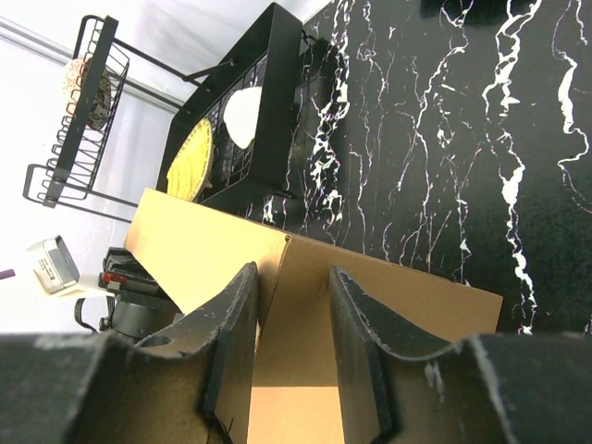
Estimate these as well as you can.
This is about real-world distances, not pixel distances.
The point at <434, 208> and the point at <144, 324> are 27.8 cm apart.
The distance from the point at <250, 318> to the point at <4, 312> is 75.7 cm.
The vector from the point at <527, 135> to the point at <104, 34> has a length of 57.6 cm.
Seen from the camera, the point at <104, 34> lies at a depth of 53.3 cm.
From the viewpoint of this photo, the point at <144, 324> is 33.4 cm away.
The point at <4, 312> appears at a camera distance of 64.3 cm.
